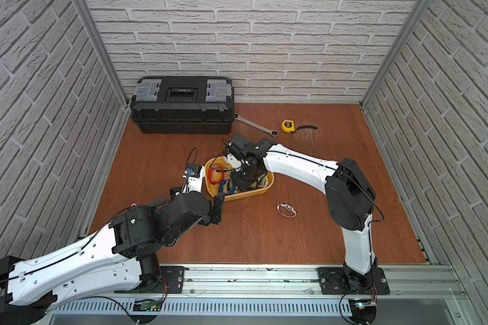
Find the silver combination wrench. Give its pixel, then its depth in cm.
(274, 133), 111.0 cm
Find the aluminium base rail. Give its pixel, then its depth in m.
(442, 282), 0.771 m
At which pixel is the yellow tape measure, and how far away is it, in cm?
(287, 125), 110.9 cm
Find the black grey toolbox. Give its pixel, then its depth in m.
(187, 104), 0.976 m
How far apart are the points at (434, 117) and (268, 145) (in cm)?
61.1
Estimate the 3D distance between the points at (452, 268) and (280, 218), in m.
0.539
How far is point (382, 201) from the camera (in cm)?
92.2
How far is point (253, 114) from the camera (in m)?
1.182
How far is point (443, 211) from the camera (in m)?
0.807
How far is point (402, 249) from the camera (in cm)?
82.1
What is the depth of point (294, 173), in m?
0.596
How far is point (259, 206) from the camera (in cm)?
90.6
